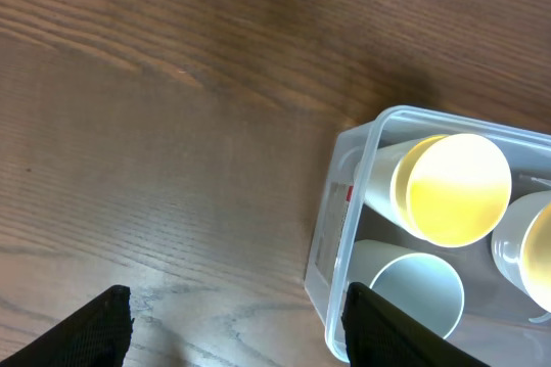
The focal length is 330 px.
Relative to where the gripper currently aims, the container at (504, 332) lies 29.5 centimeters right and 22.8 centimeters down.
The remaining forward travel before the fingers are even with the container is 17.8 centimeters.
